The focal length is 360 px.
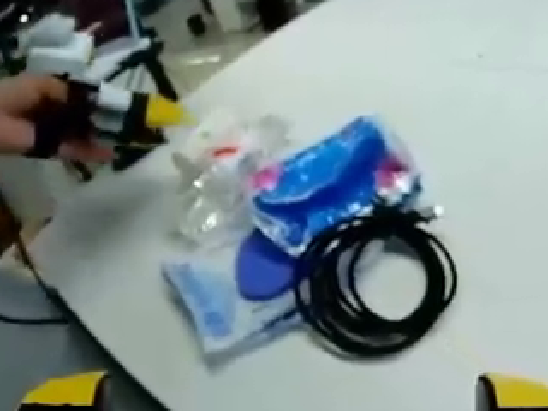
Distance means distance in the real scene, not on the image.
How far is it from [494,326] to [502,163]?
17.0cm

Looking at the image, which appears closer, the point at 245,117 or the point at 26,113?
the point at 26,113

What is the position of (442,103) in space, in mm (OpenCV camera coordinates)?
(202, -124, 392)

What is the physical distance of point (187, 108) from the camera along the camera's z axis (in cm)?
63.2

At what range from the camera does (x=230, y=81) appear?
666mm

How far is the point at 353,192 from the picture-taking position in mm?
299

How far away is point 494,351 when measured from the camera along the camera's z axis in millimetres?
183

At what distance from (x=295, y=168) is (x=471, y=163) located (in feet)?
0.556

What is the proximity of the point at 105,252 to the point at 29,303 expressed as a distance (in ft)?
0.377

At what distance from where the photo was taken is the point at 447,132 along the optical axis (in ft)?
1.150

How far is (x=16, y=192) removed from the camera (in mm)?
1446

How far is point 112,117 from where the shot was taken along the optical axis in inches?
12.45

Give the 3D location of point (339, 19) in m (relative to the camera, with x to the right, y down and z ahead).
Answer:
(0.154, -0.446, 0.778)

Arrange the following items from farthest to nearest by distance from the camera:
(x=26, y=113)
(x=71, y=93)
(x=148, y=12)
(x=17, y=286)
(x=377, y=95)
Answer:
(x=148, y=12) → (x=377, y=95) → (x=17, y=286) → (x=71, y=93) → (x=26, y=113)

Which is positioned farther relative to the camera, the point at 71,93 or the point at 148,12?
the point at 148,12

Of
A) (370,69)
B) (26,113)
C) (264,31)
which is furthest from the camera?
(264,31)

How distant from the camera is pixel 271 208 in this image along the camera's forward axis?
29.3cm

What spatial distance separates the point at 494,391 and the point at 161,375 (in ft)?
0.807

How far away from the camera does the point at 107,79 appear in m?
0.499

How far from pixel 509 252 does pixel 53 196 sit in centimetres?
185.1

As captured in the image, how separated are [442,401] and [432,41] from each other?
0.566 m

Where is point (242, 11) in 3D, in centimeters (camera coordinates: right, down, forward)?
(-36.8, -219.7, 367.4)

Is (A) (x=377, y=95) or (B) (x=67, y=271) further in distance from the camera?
(A) (x=377, y=95)
